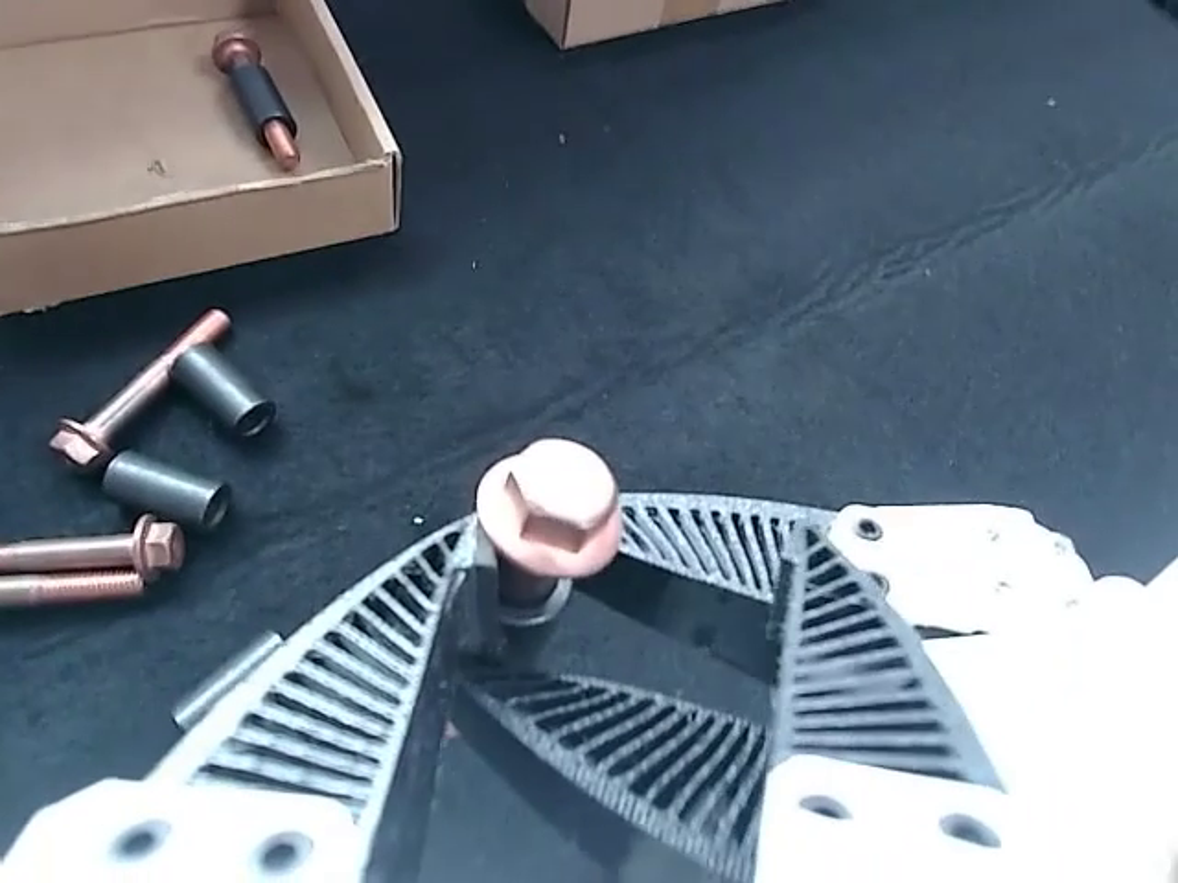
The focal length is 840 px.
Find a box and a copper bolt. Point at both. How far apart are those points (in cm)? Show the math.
Box: pixel (137, 175), depth: about 30.7 cm
Copper bolt: pixel (83, 442), depth: about 25.7 cm
Difference in the image plane: about 9.7 cm
Depth difference = 30.7 - 25.7 = 5.0 cm
Straight-line distance = sqrt(difference in the image plane^2 + depth difference^2) = sqrt(9.7^2 + 5.0^2) = 10.9 cm
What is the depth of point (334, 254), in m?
0.315
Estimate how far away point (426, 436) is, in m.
0.292
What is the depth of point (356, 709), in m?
0.089
